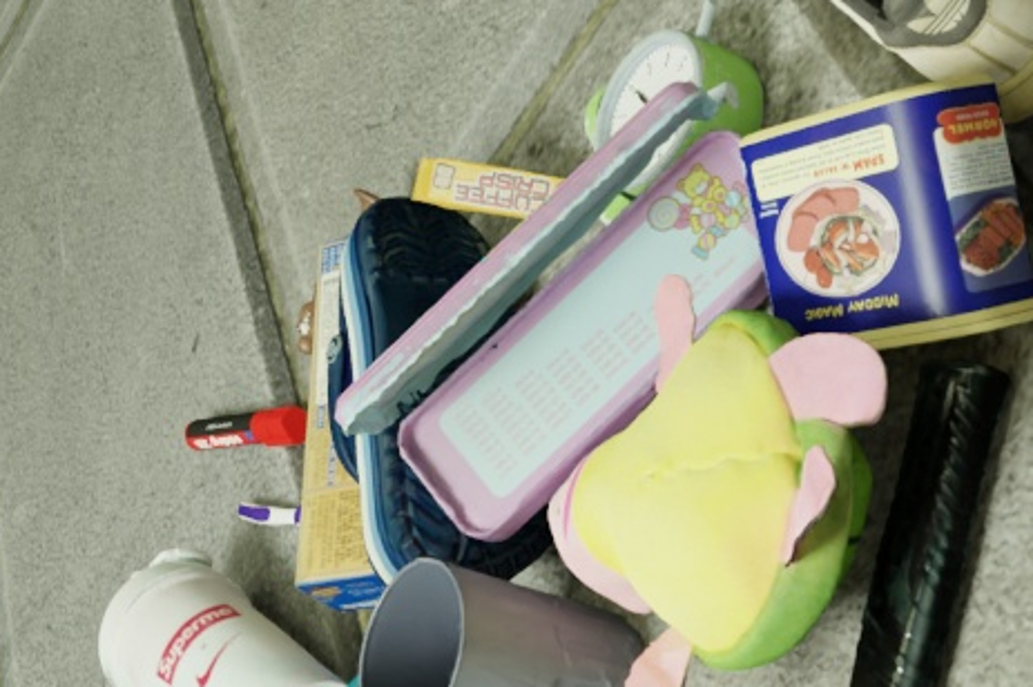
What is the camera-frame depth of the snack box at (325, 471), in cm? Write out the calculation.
Edge pixels: (339, 242), (339, 610)
True size parallel to the image plane ≈ 20.2 cm
Apparent size = 610 - 242 = 368 px
Focal length ≈ 2050 px
Distance from the camera = focal length · true size / apparent size = 2050 · 20.2 / 368 = 112.5 cm
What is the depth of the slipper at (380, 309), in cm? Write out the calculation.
Edge pixels: (392, 198), (468, 569)
True size parallel to the image plane ≈ 19.3 cm
Apparent size = √((468 - 392)² + (569 - 198)²) = 379 px
Distance from the camera = focal length · true size / apparent size = 2050 · 19.3 / 379 = 104.4 cm
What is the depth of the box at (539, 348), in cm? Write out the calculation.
Edge pixels: (403, 461), (738, 137)
True size parallel to the image plane ≈ 20.2 cm
Apparent size = √((738 - 403)² + (461 - 137)²) = 466 px
Distance from the camera = focal length · true size / apparent size = 2050 · 20.2 / 466 = 88.9 cm
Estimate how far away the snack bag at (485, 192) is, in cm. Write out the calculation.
Edge pixels: (414, 176), (547, 198)
True size parallel to the image plane ≈ 7.1 cm
Apparent size = √((547 - 414)² + (198 - 176)²) = 135 px
Distance from the camera = focal length · true size / apparent size = 2050 · 7.1 / 135 = 107.8 cm
